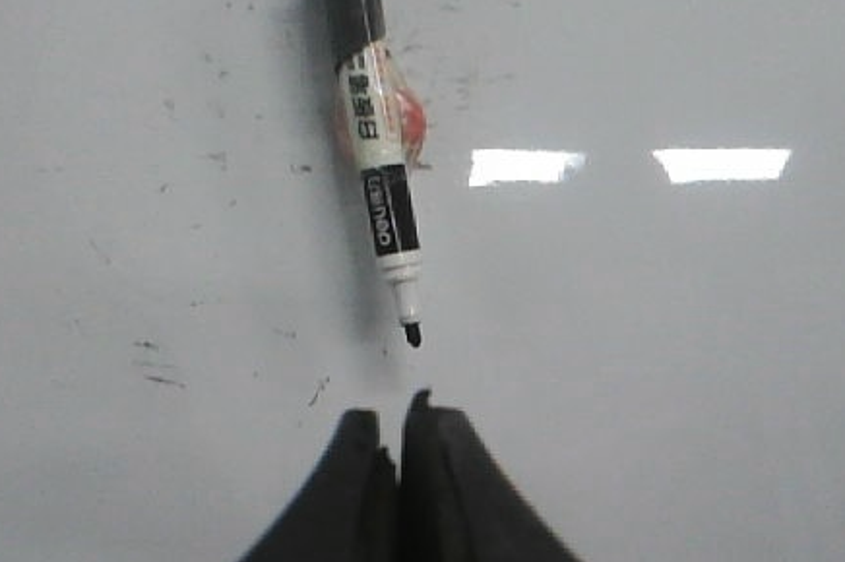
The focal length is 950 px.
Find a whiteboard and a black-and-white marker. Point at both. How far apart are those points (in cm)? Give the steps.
Whiteboard: pixel (756, 421), depth ≈ 32.0 cm
Black-and-white marker: pixel (376, 124), depth ≈ 29.1 cm
Difference in the image plane ≈ 15.8 cm
Depth difference = 32.0 - 29.1 = 2.9 cm
Distance = √(difference in the image plane² + depth difference²) = √(15.8² + 2.9²) = 16.1 cm
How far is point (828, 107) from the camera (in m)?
0.317
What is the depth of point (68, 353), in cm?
32.0
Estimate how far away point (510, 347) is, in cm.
31.9
